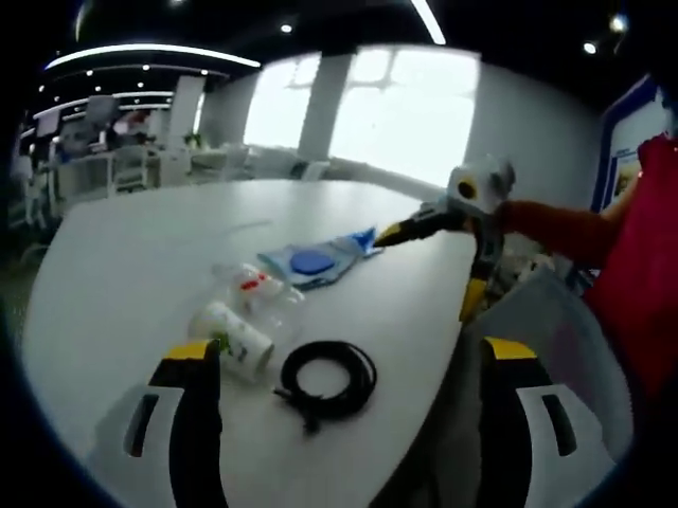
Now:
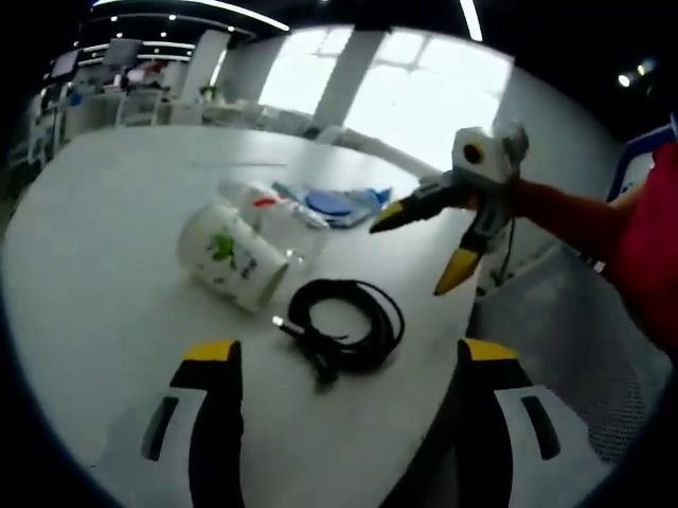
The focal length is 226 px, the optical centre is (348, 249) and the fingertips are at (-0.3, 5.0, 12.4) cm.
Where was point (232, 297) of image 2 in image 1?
[234, 373]
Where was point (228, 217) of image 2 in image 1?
[220, 314]
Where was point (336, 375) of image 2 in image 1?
[320, 423]
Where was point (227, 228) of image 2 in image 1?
[221, 324]
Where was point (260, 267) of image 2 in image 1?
[249, 353]
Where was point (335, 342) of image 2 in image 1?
[317, 399]
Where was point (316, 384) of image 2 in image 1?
[303, 432]
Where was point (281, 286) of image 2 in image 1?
[271, 360]
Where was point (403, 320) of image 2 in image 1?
[375, 369]
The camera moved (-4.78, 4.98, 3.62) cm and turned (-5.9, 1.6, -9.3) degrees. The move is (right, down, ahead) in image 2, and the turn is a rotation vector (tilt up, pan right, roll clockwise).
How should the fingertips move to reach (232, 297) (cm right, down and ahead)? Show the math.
Match in image 1: (234, 373)
Lens distortion: too large to triangulate
Estimated depth ≈ 15.5 cm
Right of the camera ≈ -8.9 cm
Down from the camera ≈ 3.8 cm
From the fingertips = (right, down, depth) − fingertips = (-8.9, 3.8, 15.5) − (-0.3, 5.0, 12.4) = (-8.6, -1.2, 3.1) cm
Between the fingers? no
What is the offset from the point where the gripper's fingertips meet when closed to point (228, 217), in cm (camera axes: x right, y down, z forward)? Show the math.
Match in image 1: (220, 314)
Lens distortion: too large to triangulate
Estimated depth ≈ 16.0 cm
Right of the camera ≈ -9.5 cm
Down from the camera ≈ -2.5 cm
From the fingertips = (right, down, depth) − fingertips = (-9.5, -2.5, 16.0) − (-0.3, 5.0, 12.4) = (-9.2, -7.5, 3.6) cm
Between the fingers? no
